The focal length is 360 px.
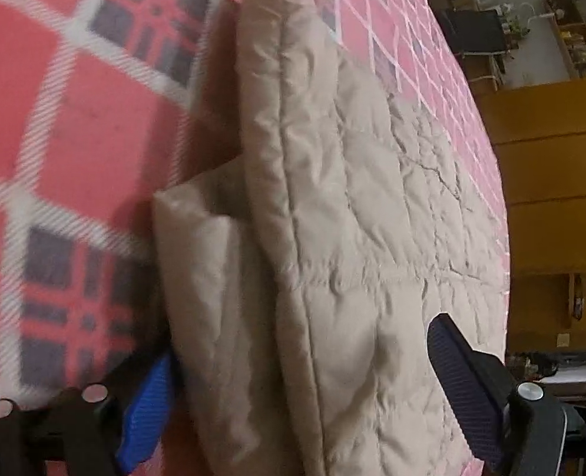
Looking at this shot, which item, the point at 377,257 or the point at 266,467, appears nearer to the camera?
the point at 266,467

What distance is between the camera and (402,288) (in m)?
0.15

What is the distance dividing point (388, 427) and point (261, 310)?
0.07 meters

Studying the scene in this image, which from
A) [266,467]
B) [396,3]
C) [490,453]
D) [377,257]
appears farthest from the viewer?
[396,3]

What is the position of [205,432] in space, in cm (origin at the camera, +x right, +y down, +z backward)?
(-2.7, 6.0, -9.8)

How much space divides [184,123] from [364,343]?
3.81 inches

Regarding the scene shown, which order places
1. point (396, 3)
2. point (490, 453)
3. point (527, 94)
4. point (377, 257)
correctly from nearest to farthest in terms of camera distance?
point (490, 453)
point (377, 257)
point (396, 3)
point (527, 94)

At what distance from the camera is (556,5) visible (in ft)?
6.36

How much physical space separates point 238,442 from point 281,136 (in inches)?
3.67

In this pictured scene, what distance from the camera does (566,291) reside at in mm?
1521

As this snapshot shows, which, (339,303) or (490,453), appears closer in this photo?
(490,453)

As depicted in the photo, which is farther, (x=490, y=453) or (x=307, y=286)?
(x=307, y=286)

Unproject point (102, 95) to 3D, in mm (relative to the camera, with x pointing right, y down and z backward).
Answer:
(-58, -42, -92)

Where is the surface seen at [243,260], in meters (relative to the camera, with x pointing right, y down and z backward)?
(-0.014, 0.006, -0.101)

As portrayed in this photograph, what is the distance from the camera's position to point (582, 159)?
1434 millimetres

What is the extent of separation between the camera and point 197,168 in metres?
0.12

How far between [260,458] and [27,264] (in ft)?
0.28

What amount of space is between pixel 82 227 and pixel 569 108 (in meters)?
2.27

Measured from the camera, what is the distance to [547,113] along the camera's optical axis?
1.60 meters

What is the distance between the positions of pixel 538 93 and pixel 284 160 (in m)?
2.26

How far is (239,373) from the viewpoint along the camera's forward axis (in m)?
0.10

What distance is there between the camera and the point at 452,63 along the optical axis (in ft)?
1.63

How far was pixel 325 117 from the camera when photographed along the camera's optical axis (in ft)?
0.41
